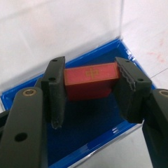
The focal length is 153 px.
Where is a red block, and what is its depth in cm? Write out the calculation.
Pixel: (89, 81)
Edge pixels: (65, 85), (117, 78)
Size in the image = √((117 - 65)² + (85 - 78)²) = 52 px
True size ≈ 3.3 cm
Depth = focal length × true size / size in the image = 153 × 3.3 / 52 = 9.7 cm
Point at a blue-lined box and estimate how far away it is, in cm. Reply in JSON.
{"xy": [85, 122], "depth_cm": 13.5}
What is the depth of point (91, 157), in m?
0.138
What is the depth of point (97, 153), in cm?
13.9
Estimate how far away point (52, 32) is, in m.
0.182
